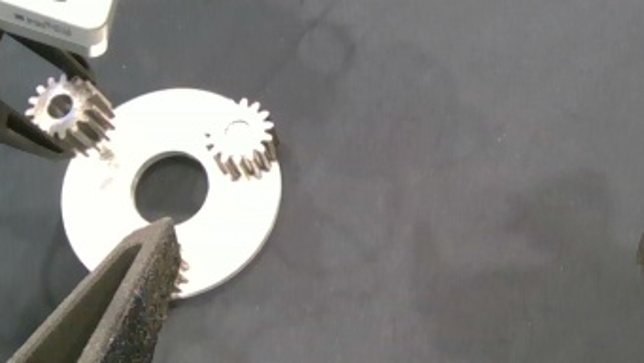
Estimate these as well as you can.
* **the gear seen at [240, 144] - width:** 4.2 cm
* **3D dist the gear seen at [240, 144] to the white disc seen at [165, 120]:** 6.4 cm
